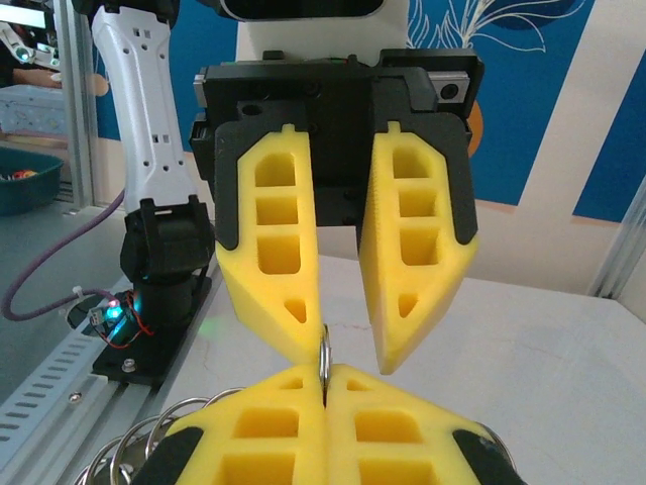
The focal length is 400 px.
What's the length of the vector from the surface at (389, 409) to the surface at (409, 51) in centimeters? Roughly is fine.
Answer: Approximately 12 centimetres.
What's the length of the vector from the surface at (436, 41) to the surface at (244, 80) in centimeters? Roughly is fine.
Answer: Approximately 60 centimetres.
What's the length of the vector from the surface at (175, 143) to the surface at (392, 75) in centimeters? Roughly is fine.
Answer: Approximately 32 centimetres.
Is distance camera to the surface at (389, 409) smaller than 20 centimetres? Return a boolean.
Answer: True
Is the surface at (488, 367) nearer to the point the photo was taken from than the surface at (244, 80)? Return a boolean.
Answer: False
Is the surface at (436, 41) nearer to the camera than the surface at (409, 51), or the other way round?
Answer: The surface at (409, 51).
